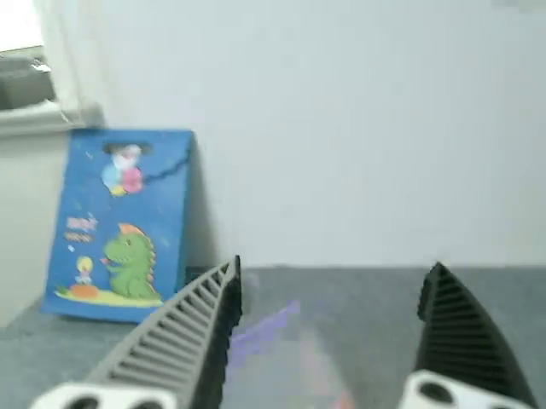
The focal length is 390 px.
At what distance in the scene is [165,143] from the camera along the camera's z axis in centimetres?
47.6

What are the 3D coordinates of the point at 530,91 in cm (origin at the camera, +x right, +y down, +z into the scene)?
(30.4, -12.5, 44.7)

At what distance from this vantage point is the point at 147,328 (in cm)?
9.4

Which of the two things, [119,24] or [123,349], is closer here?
[123,349]

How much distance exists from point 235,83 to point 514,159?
358 millimetres

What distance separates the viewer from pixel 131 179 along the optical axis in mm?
474

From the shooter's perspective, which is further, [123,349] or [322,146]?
[322,146]

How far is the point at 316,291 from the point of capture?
1.654 feet

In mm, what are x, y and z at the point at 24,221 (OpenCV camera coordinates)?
(-347, 31, 560)

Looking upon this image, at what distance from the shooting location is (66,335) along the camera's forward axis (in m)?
0.411

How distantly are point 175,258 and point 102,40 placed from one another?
0.885ft

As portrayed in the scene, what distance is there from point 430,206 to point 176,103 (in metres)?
0.359

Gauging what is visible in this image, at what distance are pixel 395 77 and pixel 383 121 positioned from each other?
0.053 m

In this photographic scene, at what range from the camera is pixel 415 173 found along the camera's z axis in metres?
0.503

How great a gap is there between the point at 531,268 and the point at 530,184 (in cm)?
12.7

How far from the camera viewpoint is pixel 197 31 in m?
0.444

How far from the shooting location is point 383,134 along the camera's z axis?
482mm

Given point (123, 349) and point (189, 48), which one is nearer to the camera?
point (123, 349)

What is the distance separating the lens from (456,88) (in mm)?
452

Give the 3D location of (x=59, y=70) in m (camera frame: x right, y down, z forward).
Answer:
(-0.243, -0.153, 0.458)

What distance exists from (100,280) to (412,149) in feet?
1.356
